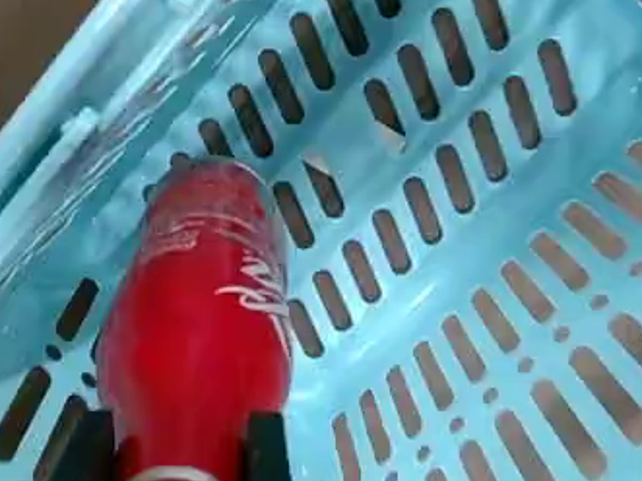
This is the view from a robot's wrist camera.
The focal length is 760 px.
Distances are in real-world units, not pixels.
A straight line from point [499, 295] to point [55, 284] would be 203 millimetres long.
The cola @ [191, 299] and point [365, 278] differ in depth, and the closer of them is the cola @ [191, 299].
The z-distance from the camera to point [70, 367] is 304 millimetres.
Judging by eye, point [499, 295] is 357 millimetres from the camera.
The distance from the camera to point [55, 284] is 334 millimetres.
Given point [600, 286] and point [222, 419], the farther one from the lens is point [600, 286].
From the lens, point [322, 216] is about 376 millimetres away.
